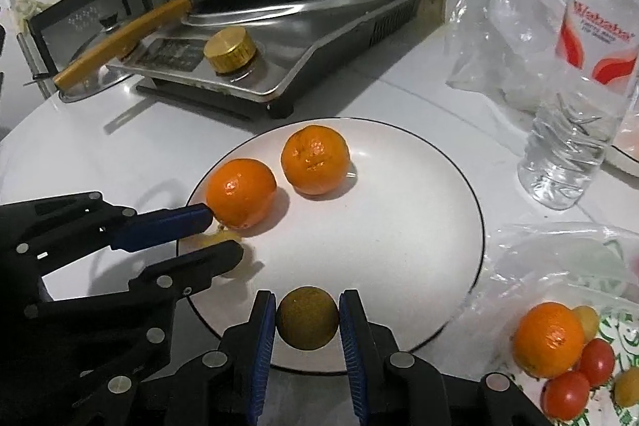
<question>Suppose the image is rotated 180 degrees. Which of the tangerine at <243, 186> or the orange at <547, 343> would end up nearer the bottom edge?</question>
<answer>The tangerine</answer>
<question>If a scanner read this picture from top to bottom, which of the orange at <547, 343> or the tangerine at <243, 186> would get scanned first?</question>
<answer>The tangerine</answer>
<question>If pixel size alone were used to judge real size, would that method overestimate or underestimate the tangerine at <243, 186> relative to the orange at <547, 343>?</question>
<answer>Underestimate</answer>
<question>If this image were mirrored top-to-bottom, would the tangerine at <243, 186> then be to the right or left of the orange at <547, 343>?</question>
<answer>Left</answer>
<question>Wiping the photo from its right edge toward its left edge, which gets reached sooner, the orange at <547, 343> or the tangerine at <243, 186>?</question>
<answer>The orange</answer>
